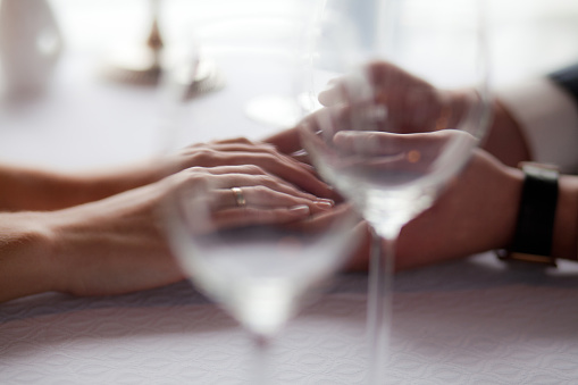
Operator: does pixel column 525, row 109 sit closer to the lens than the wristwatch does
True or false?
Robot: false
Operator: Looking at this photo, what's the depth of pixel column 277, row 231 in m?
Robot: 0.360
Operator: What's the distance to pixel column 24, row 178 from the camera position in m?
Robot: 0.621
